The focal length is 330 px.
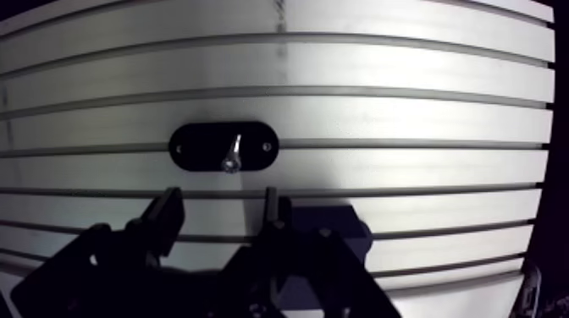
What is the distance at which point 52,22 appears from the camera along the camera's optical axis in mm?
274

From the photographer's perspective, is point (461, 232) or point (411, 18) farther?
point (461, 232)

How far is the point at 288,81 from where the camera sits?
28.9 centimetres

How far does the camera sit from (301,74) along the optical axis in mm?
287

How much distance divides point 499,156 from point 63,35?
1.648 ft

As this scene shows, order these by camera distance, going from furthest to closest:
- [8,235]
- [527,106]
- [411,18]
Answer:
[8,235]
[527,106]
[411,18]

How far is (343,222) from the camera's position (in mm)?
285

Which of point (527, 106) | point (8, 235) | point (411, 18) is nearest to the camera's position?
point (411, 18)

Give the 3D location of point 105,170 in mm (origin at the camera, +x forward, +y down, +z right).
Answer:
(313, 3, -189)

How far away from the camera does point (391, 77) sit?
0.29 meters

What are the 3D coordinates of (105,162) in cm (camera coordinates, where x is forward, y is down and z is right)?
(31.1, -0.5, -18.8)

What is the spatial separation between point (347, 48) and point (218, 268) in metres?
0.26

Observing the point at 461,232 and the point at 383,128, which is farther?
the point at 461,232

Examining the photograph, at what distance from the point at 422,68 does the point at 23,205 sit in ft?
1.65

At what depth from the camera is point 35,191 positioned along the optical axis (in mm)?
327

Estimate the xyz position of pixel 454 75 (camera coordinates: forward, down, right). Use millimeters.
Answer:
(284, -93, 174)

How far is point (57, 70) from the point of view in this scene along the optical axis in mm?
284

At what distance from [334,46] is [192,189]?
0.19m

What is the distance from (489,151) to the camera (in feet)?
0.99

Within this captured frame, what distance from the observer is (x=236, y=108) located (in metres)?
0.30

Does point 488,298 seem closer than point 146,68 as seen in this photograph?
No

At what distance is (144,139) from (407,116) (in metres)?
0.26

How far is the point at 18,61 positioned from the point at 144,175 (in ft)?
0.74
